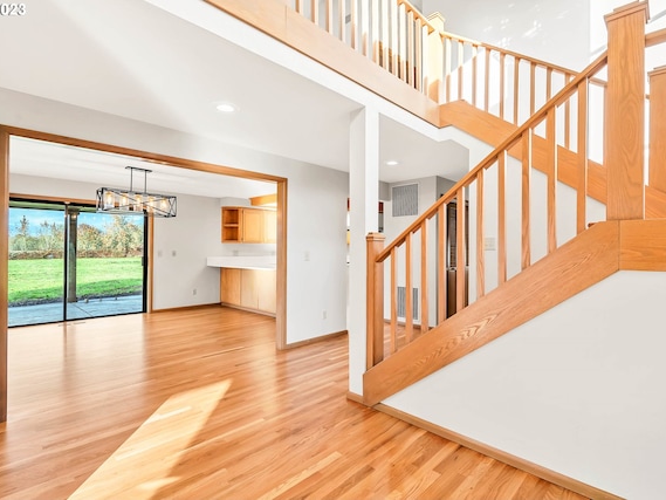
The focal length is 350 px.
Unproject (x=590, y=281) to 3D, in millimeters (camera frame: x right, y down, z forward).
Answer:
(1207, 148, 1608)

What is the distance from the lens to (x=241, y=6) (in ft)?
6.04

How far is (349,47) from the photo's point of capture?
2.51 m

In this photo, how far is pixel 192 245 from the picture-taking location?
23.0ft

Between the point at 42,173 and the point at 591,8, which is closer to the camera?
the point at 591,8

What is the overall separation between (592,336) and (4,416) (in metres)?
3.64

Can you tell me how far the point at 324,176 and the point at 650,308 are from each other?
12.0 ft

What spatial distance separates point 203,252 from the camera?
7175 millimetres

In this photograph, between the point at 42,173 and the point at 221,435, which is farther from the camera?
the point at 42,173

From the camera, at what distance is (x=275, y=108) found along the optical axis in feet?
8.64

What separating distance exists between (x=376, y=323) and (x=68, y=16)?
8.02ft

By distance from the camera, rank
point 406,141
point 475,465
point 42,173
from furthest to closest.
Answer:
point 42,173
point 406,141
point 475,465

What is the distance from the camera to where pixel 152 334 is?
16.3ft

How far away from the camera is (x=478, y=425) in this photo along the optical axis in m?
2.05

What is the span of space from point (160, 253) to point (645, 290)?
677cm

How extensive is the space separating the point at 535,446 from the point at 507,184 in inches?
78.0

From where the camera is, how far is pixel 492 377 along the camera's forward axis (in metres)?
1.97

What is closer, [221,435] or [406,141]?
[221,435]

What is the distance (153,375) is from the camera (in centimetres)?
338

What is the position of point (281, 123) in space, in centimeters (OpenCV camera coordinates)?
(-42, -105, 297)

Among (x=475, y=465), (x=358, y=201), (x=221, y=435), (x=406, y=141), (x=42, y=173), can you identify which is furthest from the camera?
(x=42, y=173)

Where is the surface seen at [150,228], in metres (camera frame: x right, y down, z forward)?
(-3.24, -0.38, 6.44)

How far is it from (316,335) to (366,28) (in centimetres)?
333
